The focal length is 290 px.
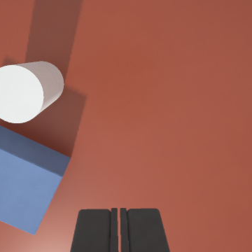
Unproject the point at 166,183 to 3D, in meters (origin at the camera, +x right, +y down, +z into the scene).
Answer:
(0.041, 0.058, 0.295)

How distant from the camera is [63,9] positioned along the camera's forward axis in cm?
25.1

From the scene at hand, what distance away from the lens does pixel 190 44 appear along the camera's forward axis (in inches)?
10.30

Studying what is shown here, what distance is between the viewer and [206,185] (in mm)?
297

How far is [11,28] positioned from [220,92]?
0.200 m

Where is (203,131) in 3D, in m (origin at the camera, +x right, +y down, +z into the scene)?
(0.074, 0.005, 0.283)

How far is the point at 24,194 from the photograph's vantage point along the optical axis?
0.245 m

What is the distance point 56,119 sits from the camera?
0.904 ft

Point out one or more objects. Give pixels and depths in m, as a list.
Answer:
- cylinder (23, 90): 0.192 m
- box (10, 178): 0.241 m

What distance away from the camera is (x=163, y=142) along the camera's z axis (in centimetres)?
28.4

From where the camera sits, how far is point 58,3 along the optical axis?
0.818ft

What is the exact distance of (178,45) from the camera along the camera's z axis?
10.29 inches
